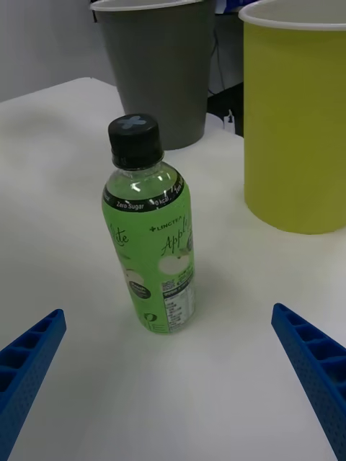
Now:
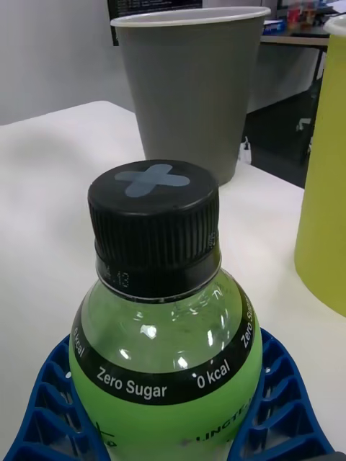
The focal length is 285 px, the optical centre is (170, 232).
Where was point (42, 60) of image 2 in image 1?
[24, 38]
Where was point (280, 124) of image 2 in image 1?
hidden
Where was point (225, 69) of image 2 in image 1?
[185, 44]
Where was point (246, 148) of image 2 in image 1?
[230, 121]
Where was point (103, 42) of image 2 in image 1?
[84, 18]
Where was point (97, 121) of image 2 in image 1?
[84, 96]
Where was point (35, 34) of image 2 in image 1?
[15, 11]
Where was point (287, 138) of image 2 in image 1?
hidden
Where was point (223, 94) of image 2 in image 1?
[185, 64]
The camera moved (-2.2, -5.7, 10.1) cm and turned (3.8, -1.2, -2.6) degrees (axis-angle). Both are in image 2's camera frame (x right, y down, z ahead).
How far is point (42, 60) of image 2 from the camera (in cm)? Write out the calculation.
In image 1: (24, 38)
Lens distortion: too large to triangulate
Depth ≈ 145.8 cm
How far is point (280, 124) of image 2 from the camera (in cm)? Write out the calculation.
In image 1: hidden, so can't triangulate
Depth ≈ 255.6 cm
